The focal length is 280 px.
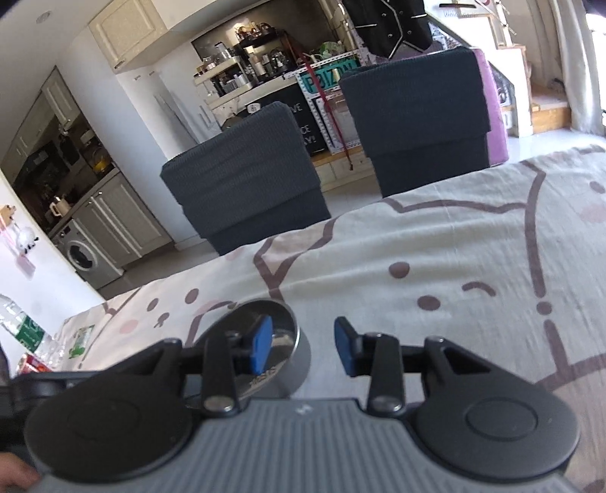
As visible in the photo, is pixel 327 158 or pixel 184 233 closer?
pixel 327 158

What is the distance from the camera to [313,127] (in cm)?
166.3

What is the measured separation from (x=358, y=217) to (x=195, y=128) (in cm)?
221.0

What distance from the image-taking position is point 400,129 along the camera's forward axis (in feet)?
2.178

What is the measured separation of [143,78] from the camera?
1542 mm

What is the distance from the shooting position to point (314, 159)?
70.04 inches

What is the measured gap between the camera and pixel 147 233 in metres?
2.213

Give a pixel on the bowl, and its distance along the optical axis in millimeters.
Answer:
(286, 363), 171 millimeters

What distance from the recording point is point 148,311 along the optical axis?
372mm

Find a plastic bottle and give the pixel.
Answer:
(19, 322)

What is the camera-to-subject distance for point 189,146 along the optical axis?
1999 millimetres

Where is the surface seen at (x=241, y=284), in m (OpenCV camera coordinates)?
(-0.070, 0.031, 0.316)

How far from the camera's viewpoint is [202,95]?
6.177ft

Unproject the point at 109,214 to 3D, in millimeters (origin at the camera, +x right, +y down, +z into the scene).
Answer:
(-1715, -384, 2051)

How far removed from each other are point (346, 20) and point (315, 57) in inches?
12.68

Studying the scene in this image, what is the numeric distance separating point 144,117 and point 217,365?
2.067 meters

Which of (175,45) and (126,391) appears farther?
(175,45)

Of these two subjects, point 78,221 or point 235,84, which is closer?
point 235,84

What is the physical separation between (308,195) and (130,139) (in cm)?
164.0
